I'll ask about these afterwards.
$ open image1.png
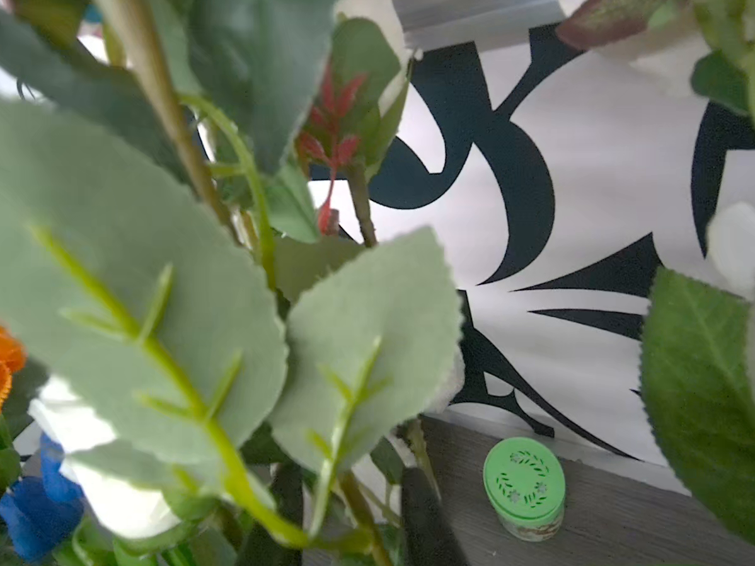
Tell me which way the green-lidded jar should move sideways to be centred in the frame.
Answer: Left
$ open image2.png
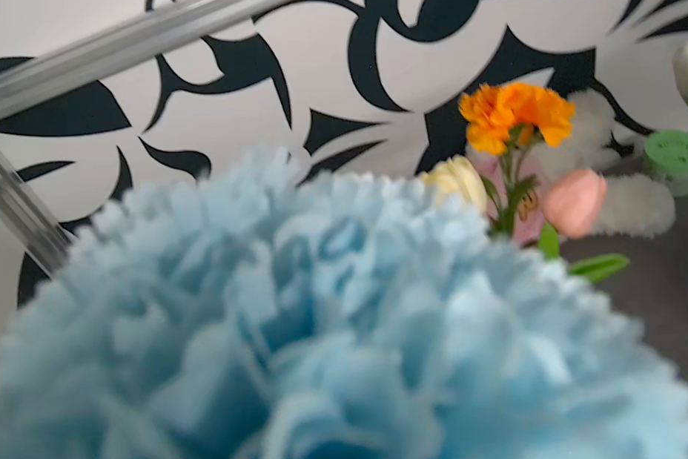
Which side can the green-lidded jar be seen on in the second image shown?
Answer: Right
